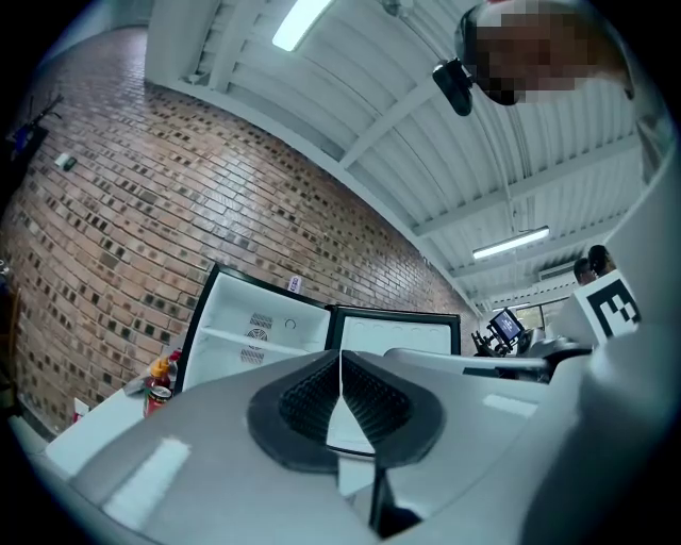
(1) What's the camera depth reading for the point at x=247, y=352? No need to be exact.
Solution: I'd estimate 0.5m.
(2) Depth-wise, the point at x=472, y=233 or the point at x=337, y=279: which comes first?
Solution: Going with the point at x=337, y=279.
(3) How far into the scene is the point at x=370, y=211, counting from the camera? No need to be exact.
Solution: 1.6m.
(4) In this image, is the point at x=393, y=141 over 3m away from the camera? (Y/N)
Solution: N
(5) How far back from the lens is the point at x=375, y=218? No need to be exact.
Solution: About 1.6m from the camera.
